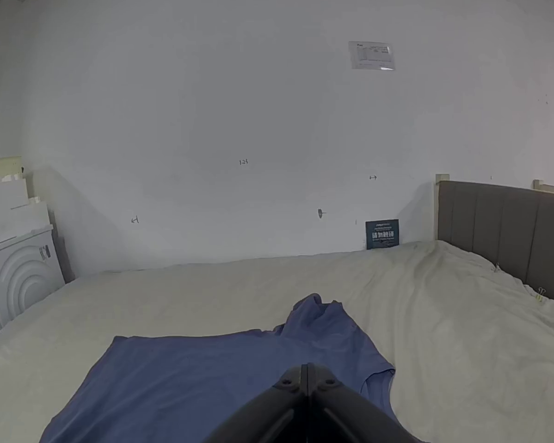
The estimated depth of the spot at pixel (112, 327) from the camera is 67 cm.
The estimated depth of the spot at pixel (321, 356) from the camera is 46 cm.
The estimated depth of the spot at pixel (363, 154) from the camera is 120 cm.
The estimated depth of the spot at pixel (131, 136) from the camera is 126 cm.
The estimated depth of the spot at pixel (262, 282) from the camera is 90 cm.
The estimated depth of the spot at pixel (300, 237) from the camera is 128 cm.
